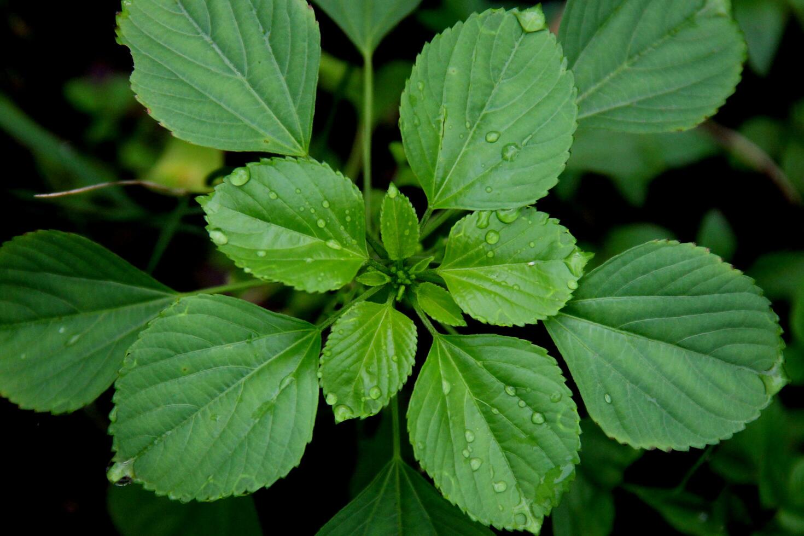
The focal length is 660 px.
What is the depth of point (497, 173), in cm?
11.1
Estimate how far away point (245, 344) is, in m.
0.111
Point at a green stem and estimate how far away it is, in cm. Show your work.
Position in the image: (367, 137)
Edge pixels: (367, 51), (369, 233)
Size in the image = sqrt((369 - 367)^2 + (233 - 51)^2) = 182 px
Real size: about 3.7 cm
Depth = focal length * real size / size in the image = 660 * 3.7 / 182 = 13.4 cm
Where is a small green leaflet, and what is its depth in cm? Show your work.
Position in the image: (670, 347)
Edge pixels: (562, 311), (784, 383)
Size in the image = sqrt((784 - 562)^2 + (383 - 311)^2) = 233 px
Real size: about 4.0 cm
Depth = focal length * real size / size in the image = 660 * 4.0 / 233 = 11.3 cm
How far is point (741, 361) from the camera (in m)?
0.113
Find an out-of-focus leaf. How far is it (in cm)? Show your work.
Position in the image: (717, 234)
Edge pixels: (706, 213), (729, 260)
Size in the image = sqrt((729 - 706)^2 + (260 - 213)^2) = 52 px
Real size: about 1.4 cm
Depth = focal length * real size / size in the image = 660 * 1.4 / 52 = 17.8 cm
